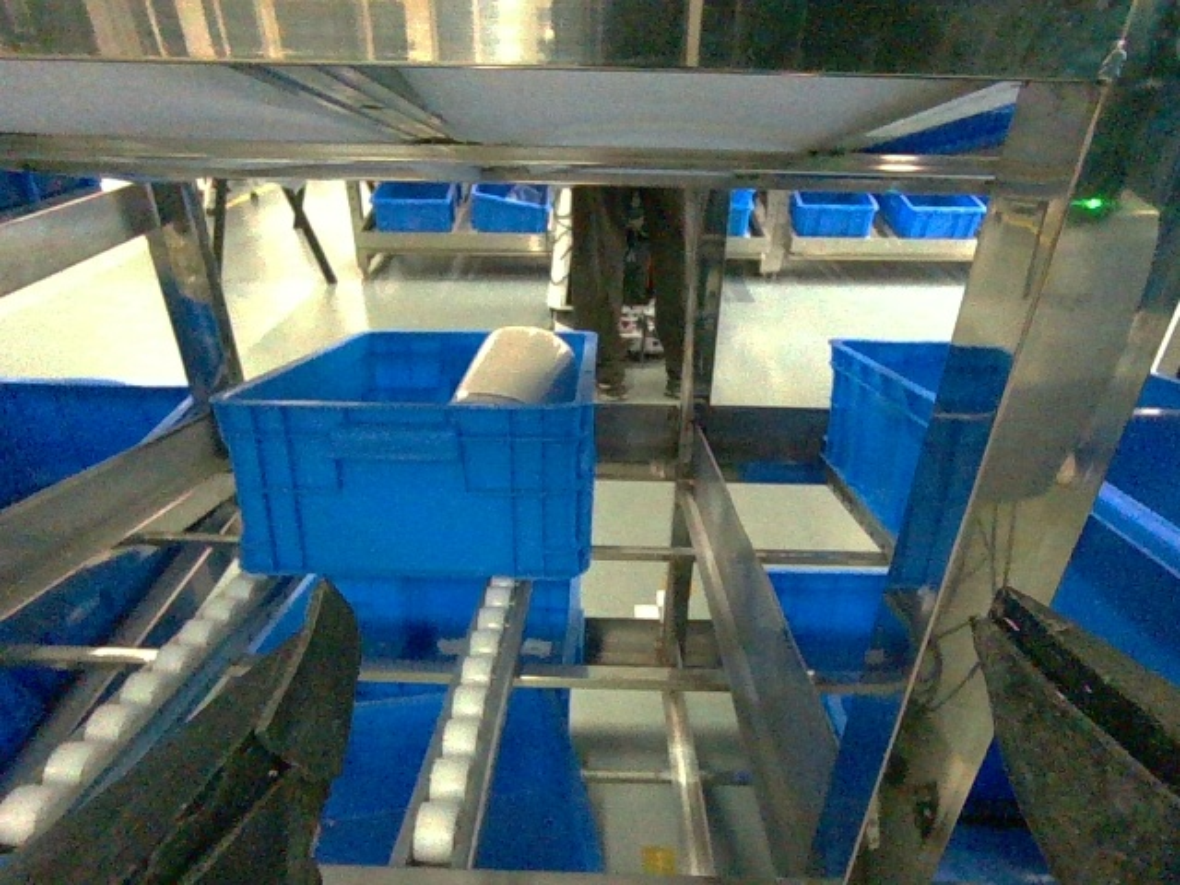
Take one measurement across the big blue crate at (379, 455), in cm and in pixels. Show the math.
Physical size ~ 30.9 cm
Endpoints: (231, 455), (594, 455)
Apparent size = 594 - 231 = 363 px
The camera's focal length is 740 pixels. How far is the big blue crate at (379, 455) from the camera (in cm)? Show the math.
Distance from the camera = focal length * physical size / apparent size = 740 * 30.9 / 363 = 63.0 cm
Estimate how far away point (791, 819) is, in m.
0.463
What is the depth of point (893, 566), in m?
0.273
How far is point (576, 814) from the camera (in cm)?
76.8
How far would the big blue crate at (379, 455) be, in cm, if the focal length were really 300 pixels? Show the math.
Distance from the camera = focal length * physical size / apparent size = 300 * 30.9 / 363 = 25.5 cm
